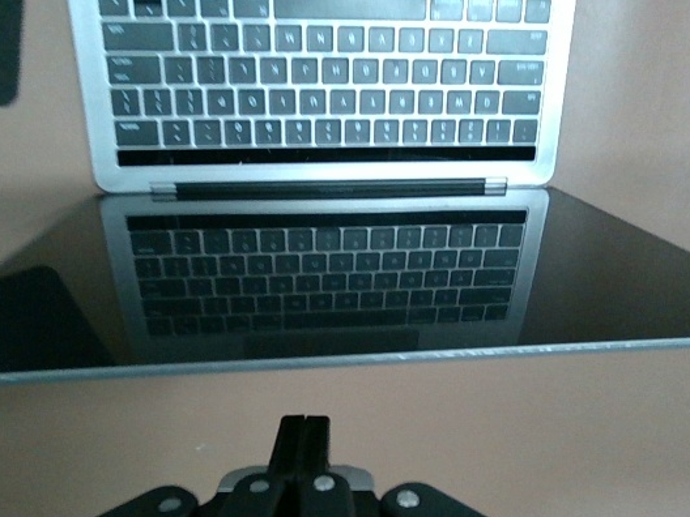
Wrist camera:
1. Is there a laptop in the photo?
Yes, there is an open laptop.
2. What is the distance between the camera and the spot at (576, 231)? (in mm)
259
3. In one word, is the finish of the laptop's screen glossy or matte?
Glossy
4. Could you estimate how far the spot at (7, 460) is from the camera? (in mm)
368
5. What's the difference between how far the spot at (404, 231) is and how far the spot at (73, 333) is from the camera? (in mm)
99
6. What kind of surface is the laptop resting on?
A plain, tan-coloured surface
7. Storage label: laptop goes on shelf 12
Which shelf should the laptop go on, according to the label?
Shelf 12
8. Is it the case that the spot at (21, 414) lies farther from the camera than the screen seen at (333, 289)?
yes
